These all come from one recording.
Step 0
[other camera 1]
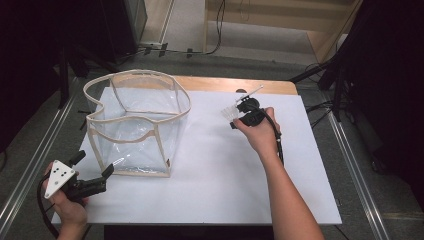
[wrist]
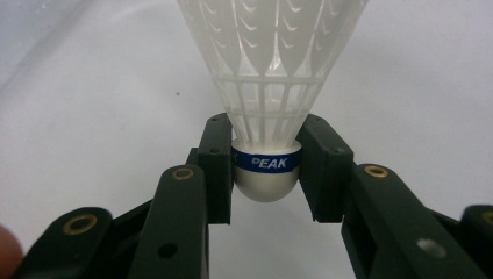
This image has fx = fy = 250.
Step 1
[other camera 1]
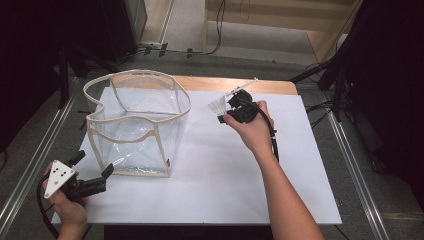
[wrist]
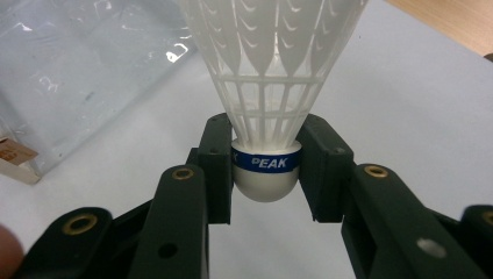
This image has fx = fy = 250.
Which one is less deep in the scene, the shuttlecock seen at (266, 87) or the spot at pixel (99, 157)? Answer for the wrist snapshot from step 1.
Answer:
the shuttlecock seen at (266, 87)
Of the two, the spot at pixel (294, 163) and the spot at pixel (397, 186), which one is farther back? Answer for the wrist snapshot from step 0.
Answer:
the spot at pixel (294, 163)
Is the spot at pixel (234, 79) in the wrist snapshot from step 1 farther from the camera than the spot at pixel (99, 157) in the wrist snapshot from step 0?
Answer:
no
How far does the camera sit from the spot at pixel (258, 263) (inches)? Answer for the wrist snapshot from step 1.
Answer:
approx. 8 in
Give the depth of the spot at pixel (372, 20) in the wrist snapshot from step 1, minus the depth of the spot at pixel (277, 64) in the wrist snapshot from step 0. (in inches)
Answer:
7 in
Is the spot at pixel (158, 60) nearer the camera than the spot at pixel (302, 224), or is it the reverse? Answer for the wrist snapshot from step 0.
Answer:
the spot at pixel (302, 224)
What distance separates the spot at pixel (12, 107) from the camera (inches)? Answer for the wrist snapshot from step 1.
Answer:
approx. 10 in
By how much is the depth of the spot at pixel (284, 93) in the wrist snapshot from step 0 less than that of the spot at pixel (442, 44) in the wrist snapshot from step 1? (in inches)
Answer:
6 in
